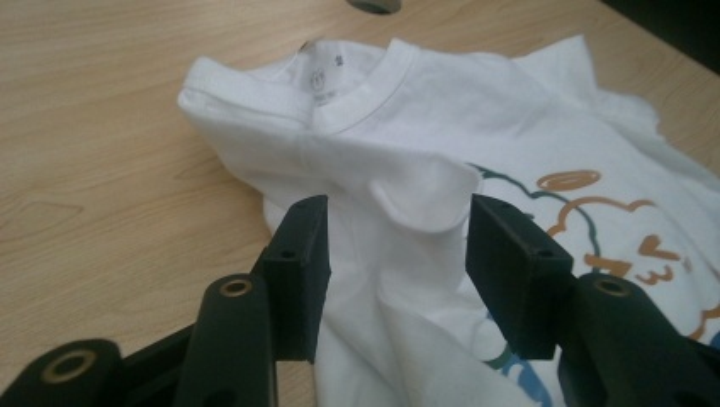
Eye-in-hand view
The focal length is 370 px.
Which is the far one, pixel column 388, row 289 or pixel column 118, row 48?
Answer:
pixel column 118, row 48
Any idea how far pixel column 145, row 143 is from pixel column 388, row 289?
Answer:
13.6 cm
Say whether pixel column 95, row 58 sits closer to the lens than pixel column 219, row 175 does. Reply YES or NO.
Answer:
NO
If you measured from the camera, would pixel column 561, row 267 or pixel column 360, row 256 be closer?
Answer:
pixel column 561, row 267
In this picture, how far from the camera is pixel column 145, row 143?
Answer:
17.8 cm
